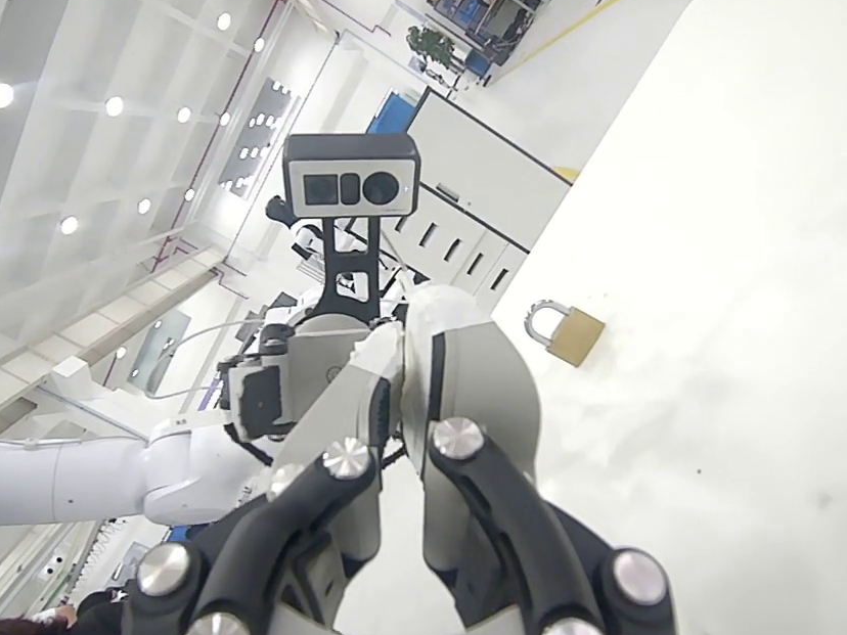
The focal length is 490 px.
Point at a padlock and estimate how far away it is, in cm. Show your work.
Position in the image: (576, 334)
Edges: (548, 351), (573, 307)
Size in the image = √((573 - 548)² + (351 - 307)²) = 51 px
Actual size ≈ 4.2 cm
Distance = focal length · actual size / size in the image = 490 · 4.2 / 51 = 40.4 cm
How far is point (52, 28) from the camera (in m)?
3.500
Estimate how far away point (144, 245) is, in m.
5.917
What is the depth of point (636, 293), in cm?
38.8
